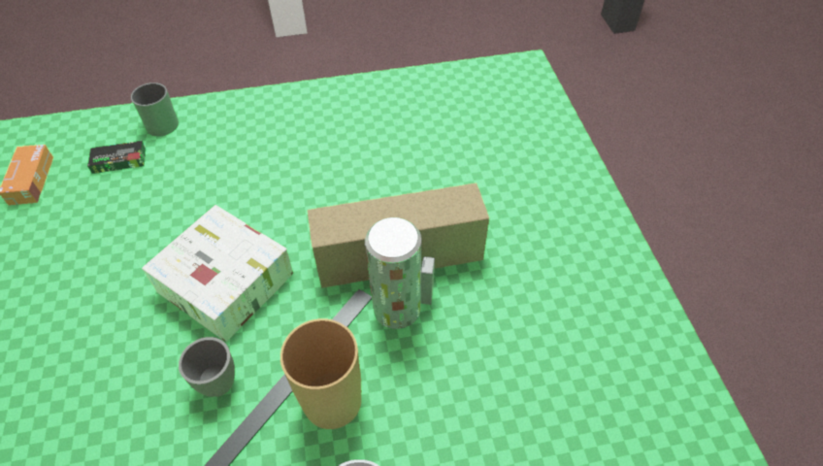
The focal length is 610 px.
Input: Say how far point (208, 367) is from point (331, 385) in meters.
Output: 0.185
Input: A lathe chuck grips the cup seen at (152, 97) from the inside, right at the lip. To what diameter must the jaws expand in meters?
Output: 0.044
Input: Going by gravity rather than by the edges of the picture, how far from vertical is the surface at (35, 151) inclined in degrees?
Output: 89
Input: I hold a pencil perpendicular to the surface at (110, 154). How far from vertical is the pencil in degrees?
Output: 0
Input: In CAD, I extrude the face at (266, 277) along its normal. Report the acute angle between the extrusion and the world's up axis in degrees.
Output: 89
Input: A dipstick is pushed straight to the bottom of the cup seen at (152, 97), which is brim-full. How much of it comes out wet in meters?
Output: 0.050
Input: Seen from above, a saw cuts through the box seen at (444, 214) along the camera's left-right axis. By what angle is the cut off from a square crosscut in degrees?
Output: 79
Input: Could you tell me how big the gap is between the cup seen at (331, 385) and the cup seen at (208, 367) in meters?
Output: 0.064
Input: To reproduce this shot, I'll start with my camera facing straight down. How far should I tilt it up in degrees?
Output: 38
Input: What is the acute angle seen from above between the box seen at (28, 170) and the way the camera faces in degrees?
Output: 6
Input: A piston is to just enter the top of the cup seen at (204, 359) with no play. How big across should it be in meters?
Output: 0.044
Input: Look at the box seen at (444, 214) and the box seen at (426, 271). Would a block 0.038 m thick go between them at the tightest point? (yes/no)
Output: no
